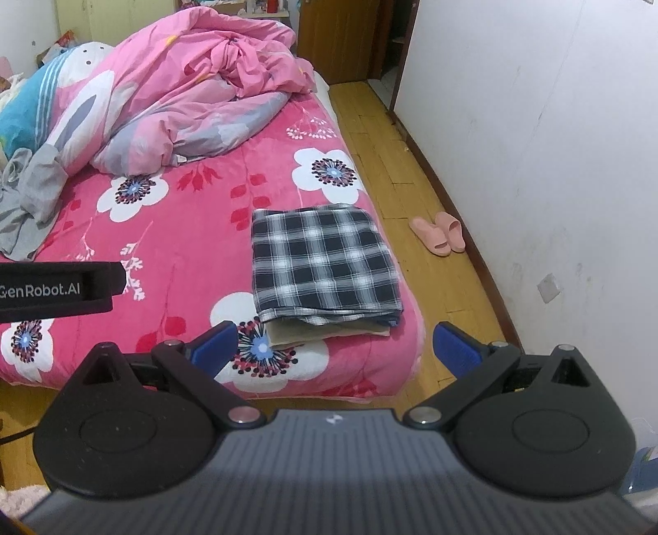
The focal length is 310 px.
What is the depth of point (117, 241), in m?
0.630
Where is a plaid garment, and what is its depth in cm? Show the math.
Pixel: (323, 262)
Edges: (253, 265), (394, 265)
Span in pixels = 394 − 253 = 141 px
Physical span ≈ 24.2 cm
Depth = focal length × physical span ÷ span in pixels = 310 × 24.2 ÷ 141 = 53.2 cm
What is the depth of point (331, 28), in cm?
192.1
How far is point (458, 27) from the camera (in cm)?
110.5
